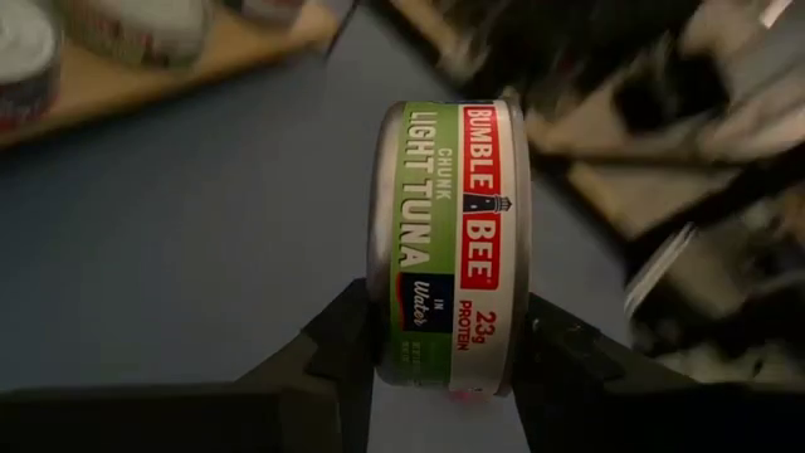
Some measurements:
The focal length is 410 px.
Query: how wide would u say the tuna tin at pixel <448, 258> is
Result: 1.3 inches, roughly.
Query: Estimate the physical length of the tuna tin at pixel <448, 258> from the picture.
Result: Maybe 2.6 inches.
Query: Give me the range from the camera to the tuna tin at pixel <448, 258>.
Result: Its depth is about 3.2 inches.
